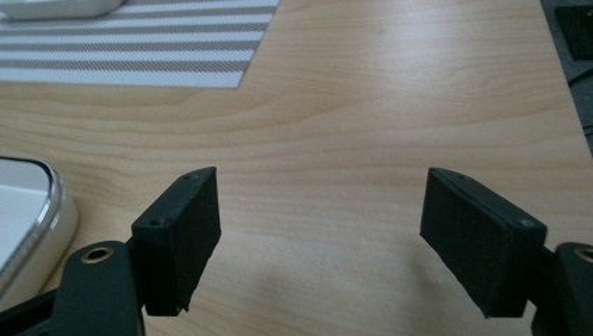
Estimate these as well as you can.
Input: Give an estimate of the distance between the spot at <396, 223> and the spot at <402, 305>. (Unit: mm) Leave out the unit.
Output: 31
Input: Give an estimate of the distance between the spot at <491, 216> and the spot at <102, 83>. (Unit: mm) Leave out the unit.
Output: 247
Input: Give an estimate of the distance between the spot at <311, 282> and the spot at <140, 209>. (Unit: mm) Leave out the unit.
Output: 92
